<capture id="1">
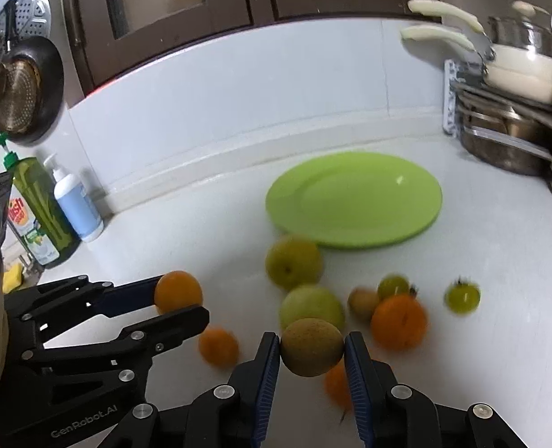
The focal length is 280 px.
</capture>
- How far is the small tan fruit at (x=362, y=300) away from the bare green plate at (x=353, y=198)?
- 176 millimeters
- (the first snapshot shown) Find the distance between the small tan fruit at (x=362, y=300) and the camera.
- 198 millimeters
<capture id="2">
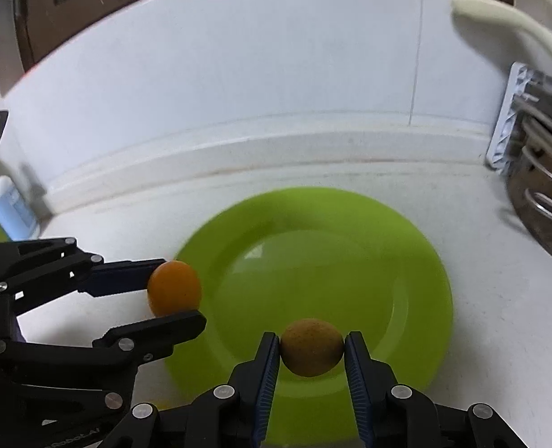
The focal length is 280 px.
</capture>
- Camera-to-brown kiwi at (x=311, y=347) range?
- 106 millimeters
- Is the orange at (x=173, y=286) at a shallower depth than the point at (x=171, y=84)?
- yes
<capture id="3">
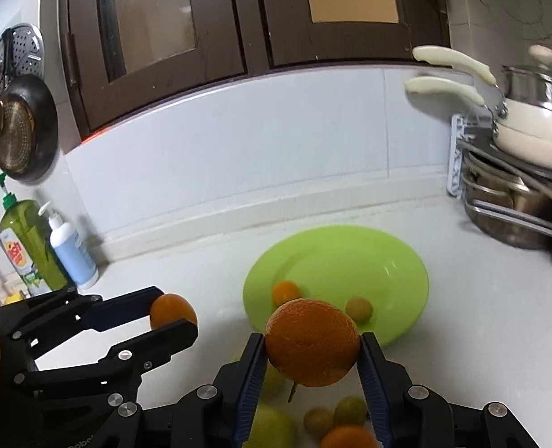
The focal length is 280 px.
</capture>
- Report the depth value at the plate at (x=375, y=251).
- 357 millimeters
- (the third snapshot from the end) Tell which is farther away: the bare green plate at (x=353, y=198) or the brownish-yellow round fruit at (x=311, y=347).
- the bare green plate
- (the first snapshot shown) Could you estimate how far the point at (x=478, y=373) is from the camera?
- 139 millimeters
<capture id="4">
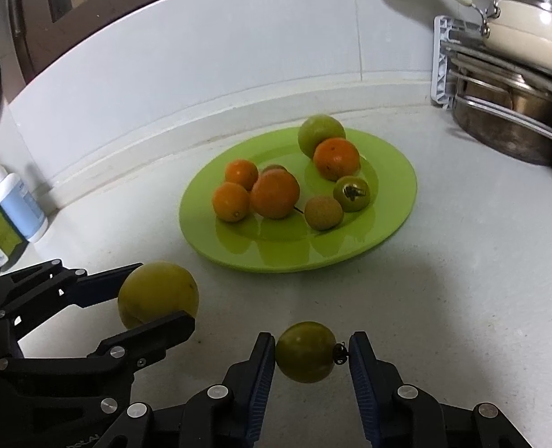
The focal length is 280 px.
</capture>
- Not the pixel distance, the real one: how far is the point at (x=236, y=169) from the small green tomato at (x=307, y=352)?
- 199 millimeters
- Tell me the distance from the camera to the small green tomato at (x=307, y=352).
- 106 millimeters
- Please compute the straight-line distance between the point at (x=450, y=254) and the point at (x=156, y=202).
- 316 millimeters
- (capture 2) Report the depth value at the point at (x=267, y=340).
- 107 millimeters
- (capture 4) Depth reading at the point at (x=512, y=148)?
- 252 millimeters
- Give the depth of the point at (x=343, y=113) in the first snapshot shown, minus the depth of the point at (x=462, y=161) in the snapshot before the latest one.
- 76 millimeters
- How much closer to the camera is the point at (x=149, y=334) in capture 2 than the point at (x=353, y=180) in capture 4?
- 104 millimeters
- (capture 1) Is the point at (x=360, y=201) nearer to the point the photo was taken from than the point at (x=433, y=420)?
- no
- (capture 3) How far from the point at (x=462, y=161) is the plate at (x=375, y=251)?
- 257 millimeters
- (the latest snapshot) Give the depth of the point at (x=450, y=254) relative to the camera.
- 178 millimeters
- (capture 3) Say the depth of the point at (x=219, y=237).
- 500 millimeters
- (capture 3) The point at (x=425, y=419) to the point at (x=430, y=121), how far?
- 502 millimeters
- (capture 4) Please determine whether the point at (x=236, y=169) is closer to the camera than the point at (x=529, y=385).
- no
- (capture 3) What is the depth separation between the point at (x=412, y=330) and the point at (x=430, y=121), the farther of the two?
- 174 millimeters
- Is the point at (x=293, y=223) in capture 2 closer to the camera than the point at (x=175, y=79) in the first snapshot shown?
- yes
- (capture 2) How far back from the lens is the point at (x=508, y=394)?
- 115 millimeters
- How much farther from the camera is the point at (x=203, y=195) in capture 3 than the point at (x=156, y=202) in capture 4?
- 164 millimeters
